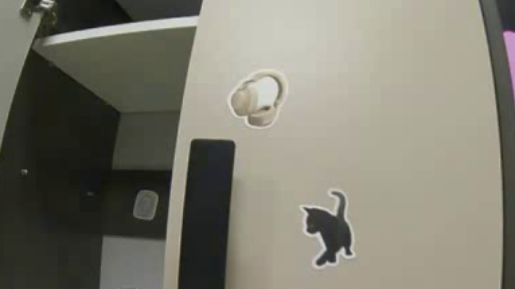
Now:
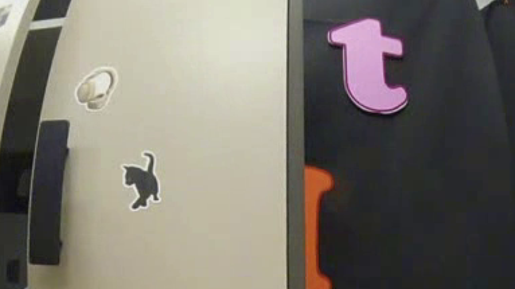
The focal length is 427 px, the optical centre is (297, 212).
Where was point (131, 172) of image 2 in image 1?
[314, 216]
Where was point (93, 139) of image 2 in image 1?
[261, 164]
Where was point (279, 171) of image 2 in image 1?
[495, 214]
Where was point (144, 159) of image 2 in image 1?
[331, 198]
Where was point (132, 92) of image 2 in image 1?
[305, 102]
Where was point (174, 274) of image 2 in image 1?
out of view
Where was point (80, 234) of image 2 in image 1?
[240, 288]
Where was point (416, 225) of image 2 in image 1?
out of view
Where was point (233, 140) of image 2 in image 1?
[441, 173]
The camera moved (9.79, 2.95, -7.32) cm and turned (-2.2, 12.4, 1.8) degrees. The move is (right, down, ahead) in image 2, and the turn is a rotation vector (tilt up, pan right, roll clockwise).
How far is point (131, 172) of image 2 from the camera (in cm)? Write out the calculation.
In image 1: (314, 216)
Lens distortion: too large to triangulate
Depth ≈ 37.1 cm
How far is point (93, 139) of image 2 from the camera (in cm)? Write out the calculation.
In image 1: (261, 164)
Lens distortion: too large to triangulate
Depth ≈ 36.9 cm
